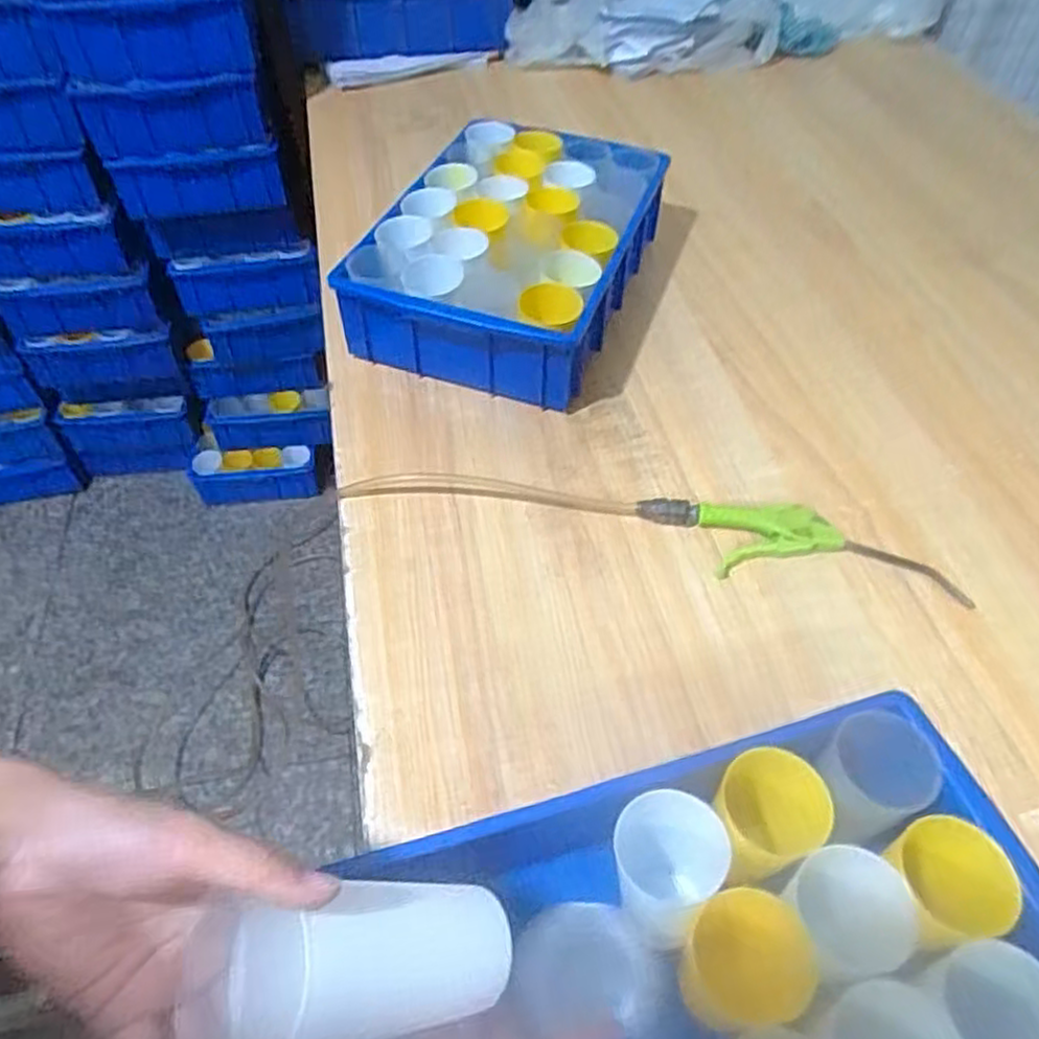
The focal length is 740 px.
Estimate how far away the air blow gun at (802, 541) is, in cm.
67.0
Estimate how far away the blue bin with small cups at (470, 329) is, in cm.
87.6
